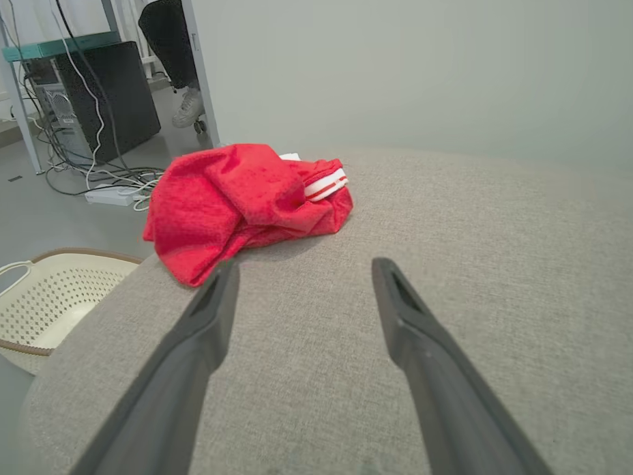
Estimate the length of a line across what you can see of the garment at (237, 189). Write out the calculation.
Physical size: about 8.7 cm
Edges: (221, 147), (260, 246)
Size in pixels = sqrt((260 - 221)^2 + (246 - 147)^2) = 106 px
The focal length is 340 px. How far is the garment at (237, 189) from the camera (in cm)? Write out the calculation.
Distance = focal length * physical size / size in pixels = 340 * 8.7 / 106 = 27.9 cm
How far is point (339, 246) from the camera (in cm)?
28.4
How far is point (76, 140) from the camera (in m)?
1.397
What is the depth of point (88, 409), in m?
0.204
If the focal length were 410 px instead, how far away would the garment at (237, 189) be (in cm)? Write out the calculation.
Distance = focal length * physical size / size in pixels = 410 * 8.7 / 106 = 33.7 cm
